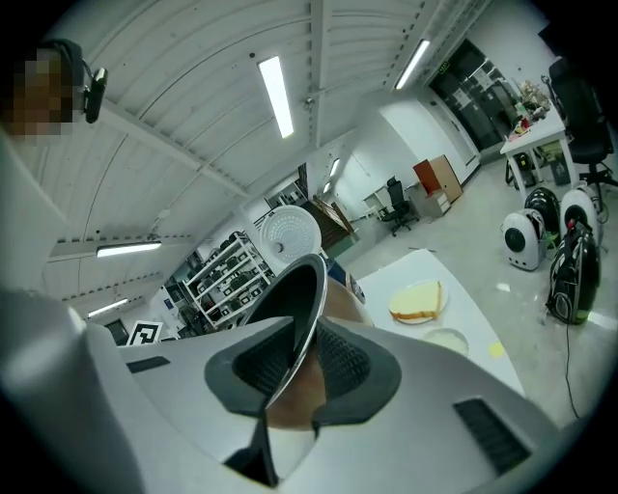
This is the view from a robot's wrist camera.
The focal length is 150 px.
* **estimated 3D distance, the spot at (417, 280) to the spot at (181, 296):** 8.19 m
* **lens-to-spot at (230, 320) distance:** 3.15 m
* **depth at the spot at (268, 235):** 0.61 m
